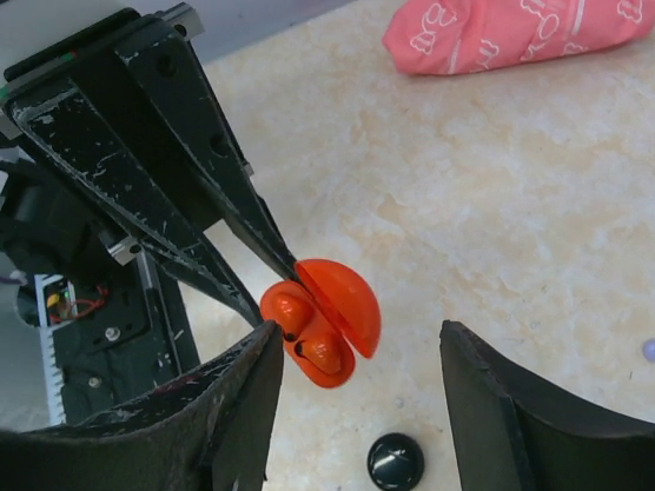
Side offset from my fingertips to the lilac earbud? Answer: right by 0.247 m
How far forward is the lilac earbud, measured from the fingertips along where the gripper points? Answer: 0.123 m
